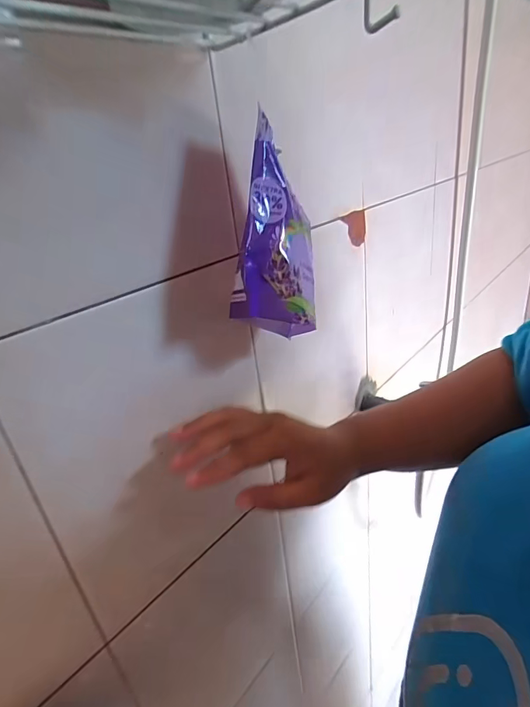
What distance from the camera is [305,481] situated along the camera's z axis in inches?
11.79

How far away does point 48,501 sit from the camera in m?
0.263

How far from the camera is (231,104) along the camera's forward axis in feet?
1.156

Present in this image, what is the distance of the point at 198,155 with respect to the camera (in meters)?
0.289

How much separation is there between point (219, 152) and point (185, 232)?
77 millimetres

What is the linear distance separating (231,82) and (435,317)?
0.520m

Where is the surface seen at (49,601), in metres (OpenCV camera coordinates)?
(-0.142, 0.164, 0.269)

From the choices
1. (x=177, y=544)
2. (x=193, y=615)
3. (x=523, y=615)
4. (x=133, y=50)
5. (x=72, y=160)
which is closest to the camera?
(x=523, y=615)

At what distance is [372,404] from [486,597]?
338 mm

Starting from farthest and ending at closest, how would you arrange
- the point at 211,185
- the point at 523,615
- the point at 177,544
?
the point at 177,544
the point at 211,185
the point at 523,615

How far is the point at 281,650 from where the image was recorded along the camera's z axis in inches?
29.24

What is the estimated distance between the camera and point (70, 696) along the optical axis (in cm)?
30.0

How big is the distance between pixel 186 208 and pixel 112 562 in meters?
0.280

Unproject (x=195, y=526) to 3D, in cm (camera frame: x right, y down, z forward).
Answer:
(-6.2, 15.4, 36.4)

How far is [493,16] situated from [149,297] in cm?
59.0

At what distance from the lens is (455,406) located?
0.363 meters

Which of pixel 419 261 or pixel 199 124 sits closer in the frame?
pixel 199 124

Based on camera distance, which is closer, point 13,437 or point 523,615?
point 523,615

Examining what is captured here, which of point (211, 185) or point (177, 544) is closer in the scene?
point (211, 185)

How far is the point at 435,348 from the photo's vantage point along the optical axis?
0.729 meters

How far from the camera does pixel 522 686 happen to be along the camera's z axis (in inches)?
7.24

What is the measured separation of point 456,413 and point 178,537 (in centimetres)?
26.6

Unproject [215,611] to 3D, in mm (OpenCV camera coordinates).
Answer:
(-92, 478, 755)
